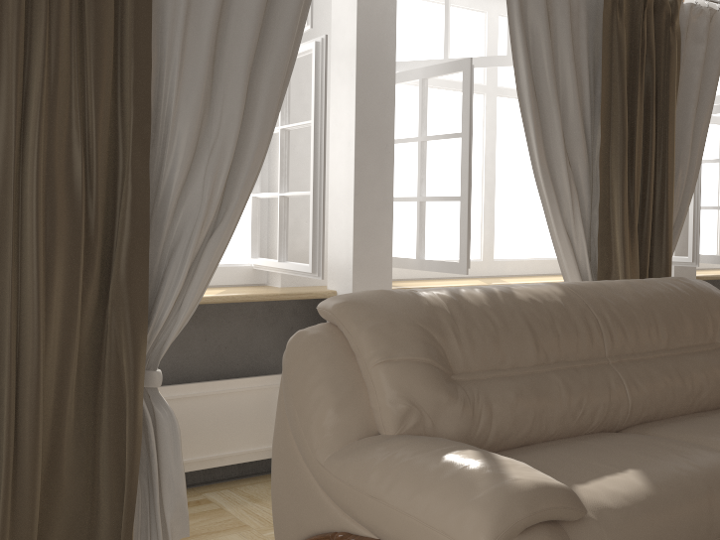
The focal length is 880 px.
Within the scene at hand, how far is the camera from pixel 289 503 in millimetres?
2503

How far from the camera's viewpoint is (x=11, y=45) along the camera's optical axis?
2.47 metres

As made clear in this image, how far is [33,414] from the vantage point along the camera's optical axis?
2.53 m

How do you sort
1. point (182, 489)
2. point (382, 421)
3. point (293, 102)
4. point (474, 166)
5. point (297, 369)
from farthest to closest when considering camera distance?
point (474, 166)
point (293, 102)
point (182, 489)
point (297, 369)
point (382, 421)

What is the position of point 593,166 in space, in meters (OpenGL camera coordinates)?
(1.06, 0.47, -3.95)

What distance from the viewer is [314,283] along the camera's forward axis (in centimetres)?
397

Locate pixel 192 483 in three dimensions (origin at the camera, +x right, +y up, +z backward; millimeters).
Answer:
(-686, -877, -3703)

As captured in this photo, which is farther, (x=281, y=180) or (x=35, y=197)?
(x=281, y=180)

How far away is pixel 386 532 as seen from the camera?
6.81 feet

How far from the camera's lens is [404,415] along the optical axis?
7.70ft

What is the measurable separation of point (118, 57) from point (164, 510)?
4.71 feet

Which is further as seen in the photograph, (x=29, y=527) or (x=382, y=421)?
(x=29, y=527)

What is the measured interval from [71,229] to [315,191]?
0.99 meters

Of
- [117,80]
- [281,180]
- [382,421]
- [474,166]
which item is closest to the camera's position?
[382,421]

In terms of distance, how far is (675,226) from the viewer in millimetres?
4247

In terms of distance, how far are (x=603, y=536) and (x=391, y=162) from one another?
2.07 m

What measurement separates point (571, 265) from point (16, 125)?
2352mm

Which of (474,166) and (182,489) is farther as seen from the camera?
(474,166)

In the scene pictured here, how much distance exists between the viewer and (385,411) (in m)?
2.35

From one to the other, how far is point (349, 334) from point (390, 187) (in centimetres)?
135

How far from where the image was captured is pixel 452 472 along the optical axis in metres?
1.99

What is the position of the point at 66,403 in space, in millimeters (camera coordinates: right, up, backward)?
(-853, -387, -2636)

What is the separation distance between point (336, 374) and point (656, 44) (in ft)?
8.26
